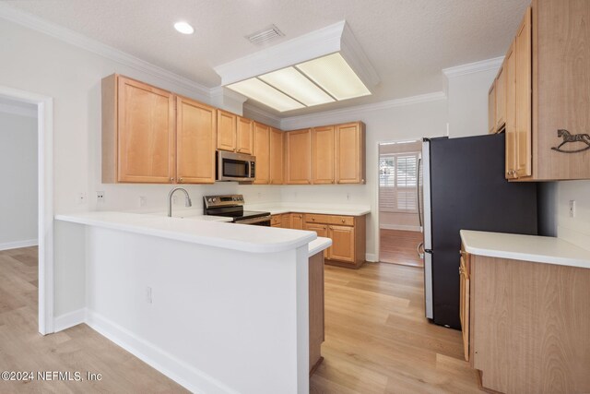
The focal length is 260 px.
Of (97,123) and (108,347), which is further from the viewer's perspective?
(97,123)

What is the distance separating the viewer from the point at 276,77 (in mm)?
2898

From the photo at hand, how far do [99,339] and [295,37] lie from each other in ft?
10.4

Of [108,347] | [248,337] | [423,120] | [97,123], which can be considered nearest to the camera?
[248,337]

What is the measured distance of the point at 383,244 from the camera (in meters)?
5.98

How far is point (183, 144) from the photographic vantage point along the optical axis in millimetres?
3043

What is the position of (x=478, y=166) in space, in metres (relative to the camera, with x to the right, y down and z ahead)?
(1.55, -0.26, 2.21)

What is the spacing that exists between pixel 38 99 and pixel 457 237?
3770mm

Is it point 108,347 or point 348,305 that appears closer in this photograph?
point 108,347

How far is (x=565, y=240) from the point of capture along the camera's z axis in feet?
6.03

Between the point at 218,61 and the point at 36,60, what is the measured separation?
5.08 ft

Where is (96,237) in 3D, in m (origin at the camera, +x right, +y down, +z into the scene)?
(-1.81, 0.37, 2.39)

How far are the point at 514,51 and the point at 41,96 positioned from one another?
3.70 metres

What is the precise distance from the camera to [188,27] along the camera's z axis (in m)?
2.30

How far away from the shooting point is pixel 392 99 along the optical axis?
13.8 feet

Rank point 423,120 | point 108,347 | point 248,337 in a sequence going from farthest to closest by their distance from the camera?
point 423,120, point 108,347, point 248,337

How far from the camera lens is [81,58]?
2.48m

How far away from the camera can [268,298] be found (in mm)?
1360

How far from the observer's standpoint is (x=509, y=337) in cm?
156

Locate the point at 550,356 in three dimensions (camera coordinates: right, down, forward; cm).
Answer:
(142, 88, 145)

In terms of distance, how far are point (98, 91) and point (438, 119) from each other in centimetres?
434

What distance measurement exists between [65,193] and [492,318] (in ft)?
11.3
